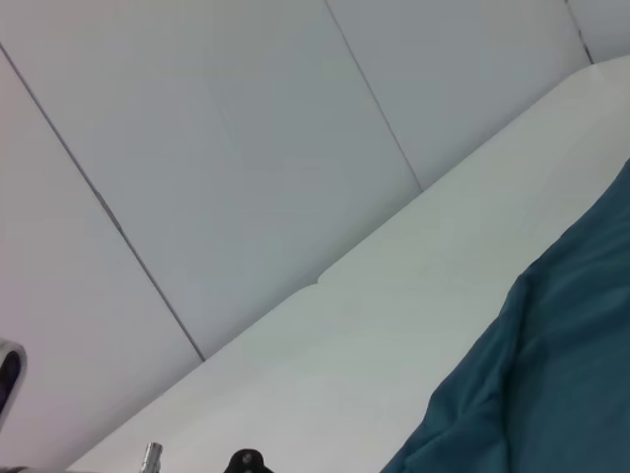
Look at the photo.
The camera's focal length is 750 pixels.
**Guess how far the desk at (421, 329) is from the lens. Report lengths in centimeters. Round it.**
66

**Guess how far the surface at (371, 131) is from the lens. Report lengths in centimeters. Round it.**
100

**Guess how far the surface at (452, 250) is from the lens. Report lengths in centimeters. Round it.**
78

**Guess how far the surface at (488, 123) is from the lens. Report lengths in centimeters. Round it.**
110

**Guess how far the surface at (334, 400) is from the lens. Report lengths in centimeters. Round it.**
63

